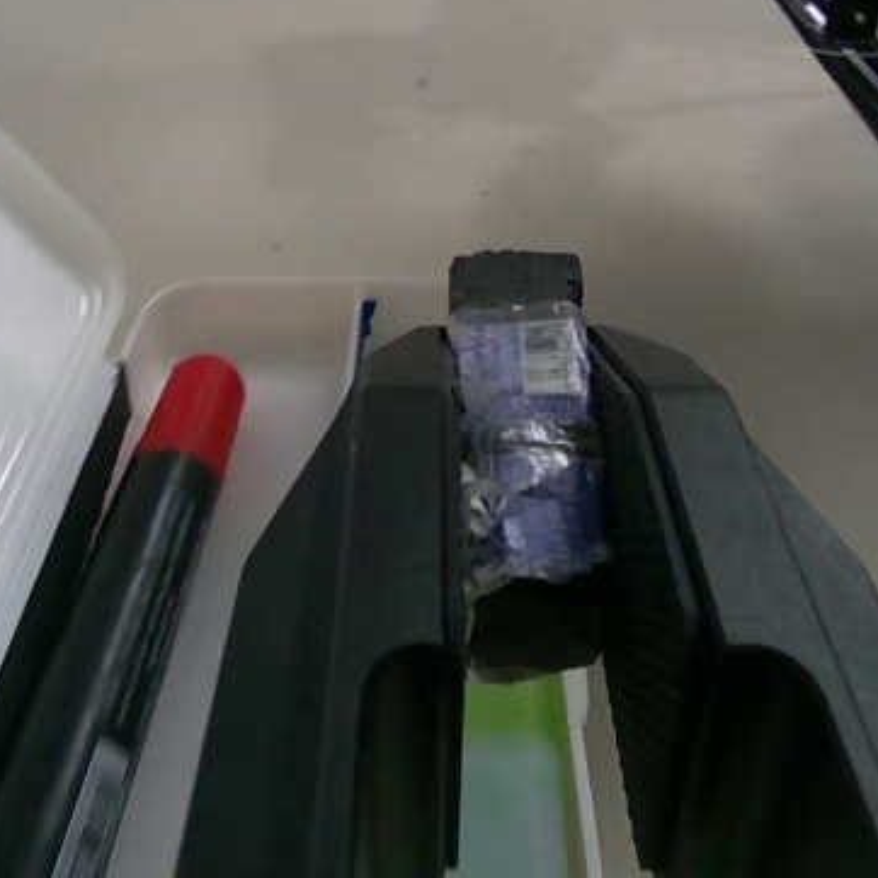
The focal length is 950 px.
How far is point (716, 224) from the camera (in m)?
0.280
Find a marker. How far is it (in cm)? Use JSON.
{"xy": [49, 828], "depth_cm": 13.3}
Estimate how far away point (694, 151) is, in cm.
31.7
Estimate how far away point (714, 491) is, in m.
0.068
